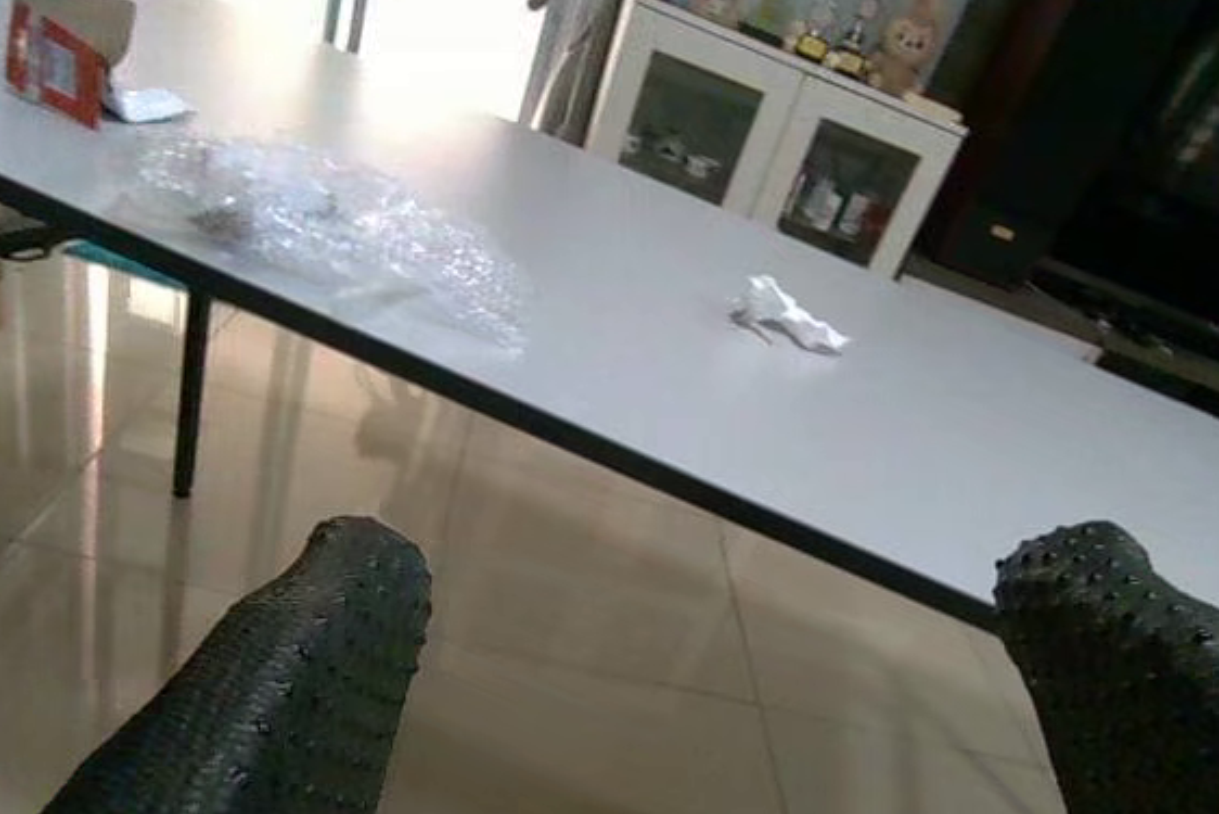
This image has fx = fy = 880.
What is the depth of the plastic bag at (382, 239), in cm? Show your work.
Physical size: about 21.6 cm
Opposite edges: (140, 156), (528, 290)
Apparent size = sqrt((528 - 140)^2 + (290 - 156)^2) = 410 px
Distance from the camera = focal length * physical size / apparent size = 880 * 21.6 / 410 = 46.4 cm
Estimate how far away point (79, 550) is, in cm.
109.0
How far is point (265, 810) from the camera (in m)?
0.06
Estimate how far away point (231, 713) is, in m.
0.06
